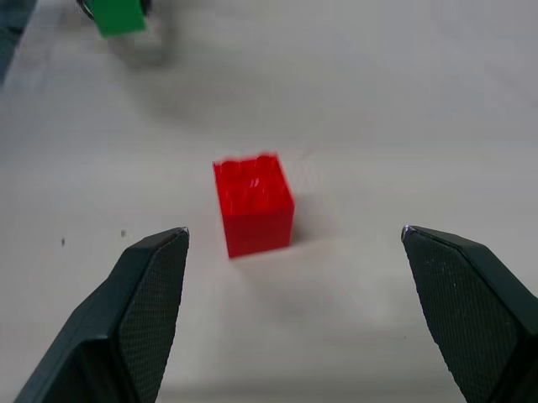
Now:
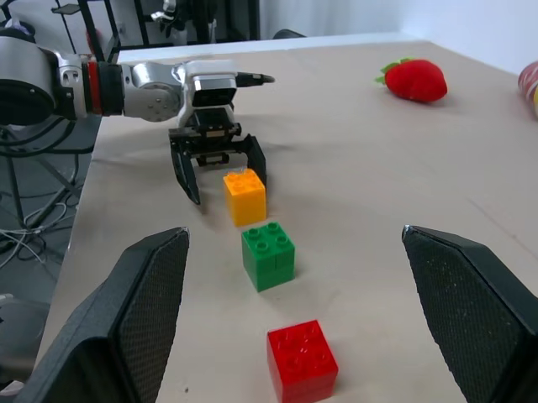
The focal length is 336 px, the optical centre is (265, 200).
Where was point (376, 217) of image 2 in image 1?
[370, 76]
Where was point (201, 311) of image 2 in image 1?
[149, 158]
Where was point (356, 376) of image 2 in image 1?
[318, 227]
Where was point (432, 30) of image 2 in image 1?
out of view
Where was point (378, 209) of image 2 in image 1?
[374, 68]
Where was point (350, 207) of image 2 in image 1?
[340, 64]
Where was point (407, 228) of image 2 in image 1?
on the gripper
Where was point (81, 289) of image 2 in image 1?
[13, 132]
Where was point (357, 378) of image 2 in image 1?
[320, 228]
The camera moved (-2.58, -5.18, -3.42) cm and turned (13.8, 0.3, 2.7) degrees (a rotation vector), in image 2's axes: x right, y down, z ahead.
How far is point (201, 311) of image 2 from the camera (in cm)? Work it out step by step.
Match in image 1: (149, 158)
Lens distortion: small
Corrected for the turn = (149, 158) rotated by (-13.8, -0.3, -2.7) degrees = (147, 245)
Shift in y = 245 - 311 = -66 px
Pixels from centre = 245 - 200 = 45 px
Depth = (focal length * move down - pixels from centre * move ahead) / shift = (336 * (-5.18) - 45 * (-3.42)) / (-66) = (-1740.48 - (-153.9)) / (-66) = -1586.58 / (-66) = 24.0 cm
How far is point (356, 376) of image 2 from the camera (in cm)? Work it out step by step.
Match in image 1: (318, 227)
Lens distortion: small
Corrected for the turn = (318, 227) rotated by (-13.8, -0.3, -2.7) degrees = (322, 309)
Shift in y = 309 - 376 = -67 px
Pixels from centre = 309 - 200 = 109 px
Depth = (focal length * move down - pixels from centre * move ahead) / shift = (336 * (-5.18) - 109 * (-3.42)) / (-67) = (-1740.48 - (-372.78)) / (-67) = -1367.7 / (-67) = 20.4 cm
